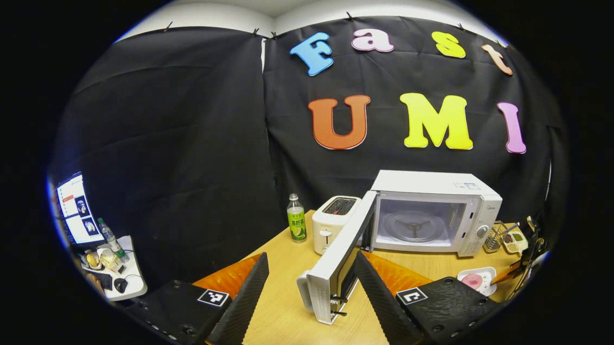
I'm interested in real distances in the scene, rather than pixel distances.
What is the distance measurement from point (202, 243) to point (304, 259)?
0.60 meters

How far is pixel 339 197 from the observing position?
2.024ft

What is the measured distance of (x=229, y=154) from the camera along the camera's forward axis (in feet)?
2.58

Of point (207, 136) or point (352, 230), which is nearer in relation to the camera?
point (352, 230)

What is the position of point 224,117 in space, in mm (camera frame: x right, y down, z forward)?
(-404, -306, 744)

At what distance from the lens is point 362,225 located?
294mm

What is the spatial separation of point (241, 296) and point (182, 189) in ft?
2.63

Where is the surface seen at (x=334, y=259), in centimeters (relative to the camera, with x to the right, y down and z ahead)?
(3.5, 12.9, 19.9)

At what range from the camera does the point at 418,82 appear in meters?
0.58

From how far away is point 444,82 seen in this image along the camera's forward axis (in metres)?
0.51

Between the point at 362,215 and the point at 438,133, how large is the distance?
24.55 inches

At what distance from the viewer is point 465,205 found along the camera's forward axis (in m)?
0.32

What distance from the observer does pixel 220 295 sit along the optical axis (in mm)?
62

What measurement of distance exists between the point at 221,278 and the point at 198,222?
81.4 cm

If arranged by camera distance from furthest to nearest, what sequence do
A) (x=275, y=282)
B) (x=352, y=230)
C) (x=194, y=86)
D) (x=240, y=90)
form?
(x=240, y=90) → (x=194, y=86) → (x=275, y=282) → (x=352, y=230)

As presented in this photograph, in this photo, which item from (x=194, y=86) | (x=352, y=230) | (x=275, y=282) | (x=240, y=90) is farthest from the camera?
(x=240, y=90)

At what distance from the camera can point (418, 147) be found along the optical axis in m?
0.65

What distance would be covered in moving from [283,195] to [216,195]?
37.0 cm

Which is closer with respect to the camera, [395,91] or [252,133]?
[395,91]

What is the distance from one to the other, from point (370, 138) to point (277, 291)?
755mm

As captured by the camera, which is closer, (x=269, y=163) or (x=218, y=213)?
(x=218, y=213)

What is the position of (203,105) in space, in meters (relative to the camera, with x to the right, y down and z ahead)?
(-0.499, -0.370, 0.668)

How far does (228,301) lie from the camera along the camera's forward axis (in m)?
0.06
